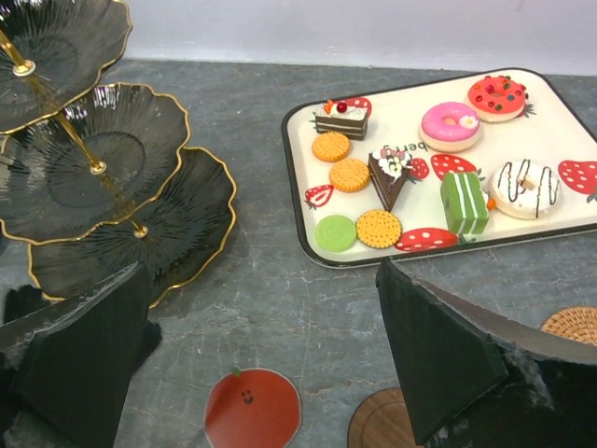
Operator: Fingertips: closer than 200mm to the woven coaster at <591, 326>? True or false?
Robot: false
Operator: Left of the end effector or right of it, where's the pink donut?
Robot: Right, no doubt.
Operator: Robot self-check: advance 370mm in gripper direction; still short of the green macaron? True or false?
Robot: false
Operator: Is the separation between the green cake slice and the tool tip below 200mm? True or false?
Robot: false
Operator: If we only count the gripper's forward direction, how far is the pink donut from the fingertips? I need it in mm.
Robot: 327mm ahead.
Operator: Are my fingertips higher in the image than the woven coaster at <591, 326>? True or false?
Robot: True.
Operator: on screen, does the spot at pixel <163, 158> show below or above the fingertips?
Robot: In the frame, the spot at pixel <163, 158> is above the fingertips.
